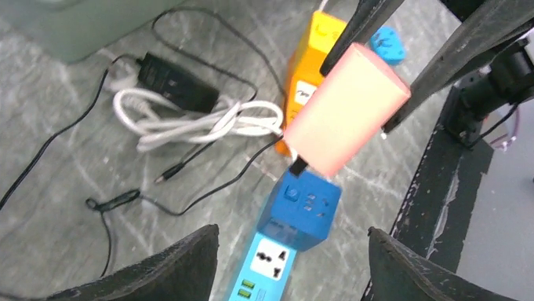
### Dragging both straight at the camera, does the pink plug adapter @ 360,96 reach it before the black adapter @ 163,78?
yes

### Which sits closer to the frame's left border: the blue plug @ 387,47 or the black adapter @ 163,78?
the black adapter

### Is this statement false or true: the pink plug adapter @ 360,96 is not to the left of the black adapter @ 163,78?
true

### With sorted(objs, key=lambda o: o.x), would the pink plug adapter @ 360,96 appear before or after a detection at the image's centre column?
after

### Of left or right, which half of the picture lacks the blue plug?
left

### Using a depth slice that isolates whichever of the black adapter @ 163,78 and the blue plug is nearer, would the slice exclude the blue plug?
yes

